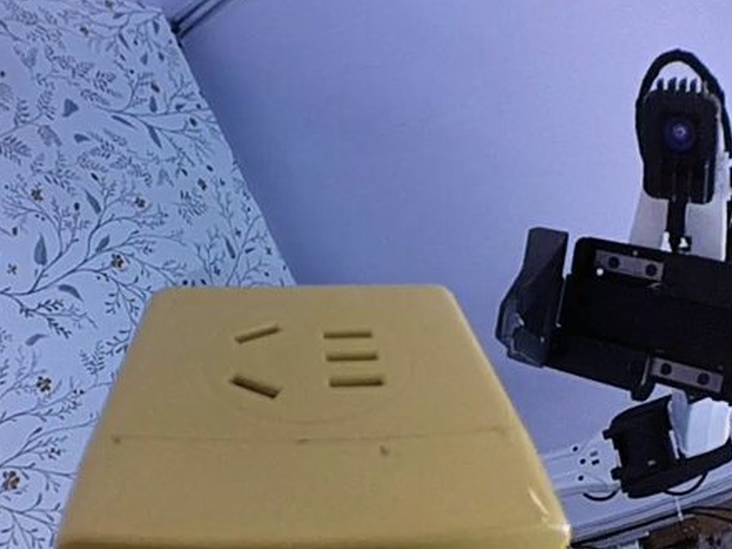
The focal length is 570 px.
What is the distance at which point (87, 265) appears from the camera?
49.4 cm

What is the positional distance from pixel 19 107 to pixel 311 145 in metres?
0.442

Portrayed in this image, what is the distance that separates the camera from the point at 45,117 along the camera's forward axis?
0.507 m

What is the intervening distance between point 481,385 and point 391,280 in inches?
29.70

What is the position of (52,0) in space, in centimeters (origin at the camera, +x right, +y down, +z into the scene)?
(-38.2, -33.8, 56.8)

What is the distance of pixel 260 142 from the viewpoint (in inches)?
33.64

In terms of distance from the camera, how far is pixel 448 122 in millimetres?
756

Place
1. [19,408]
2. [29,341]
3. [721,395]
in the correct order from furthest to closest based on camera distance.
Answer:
1. [29,341]
2. [19,408]
3. [721,395]

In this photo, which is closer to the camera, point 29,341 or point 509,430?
point 509,430

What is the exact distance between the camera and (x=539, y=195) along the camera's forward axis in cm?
73.6

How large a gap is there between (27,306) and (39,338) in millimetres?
29

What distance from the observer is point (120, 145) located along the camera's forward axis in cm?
59.5

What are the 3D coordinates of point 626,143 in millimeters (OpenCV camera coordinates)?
(346, -166, 683)

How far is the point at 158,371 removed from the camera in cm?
7.6

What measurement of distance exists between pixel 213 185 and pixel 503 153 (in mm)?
391

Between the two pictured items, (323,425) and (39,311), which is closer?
(323,425)

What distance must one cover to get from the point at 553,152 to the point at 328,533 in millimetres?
735

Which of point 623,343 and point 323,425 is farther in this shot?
point 623,343

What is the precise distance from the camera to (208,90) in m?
0.866

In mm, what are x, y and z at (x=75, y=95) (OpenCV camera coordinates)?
(-323, -200, 555)

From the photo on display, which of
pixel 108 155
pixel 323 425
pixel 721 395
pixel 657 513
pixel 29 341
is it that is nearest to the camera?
pixel 323 425

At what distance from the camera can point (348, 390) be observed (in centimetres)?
7.6

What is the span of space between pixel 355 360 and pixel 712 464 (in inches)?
22.80
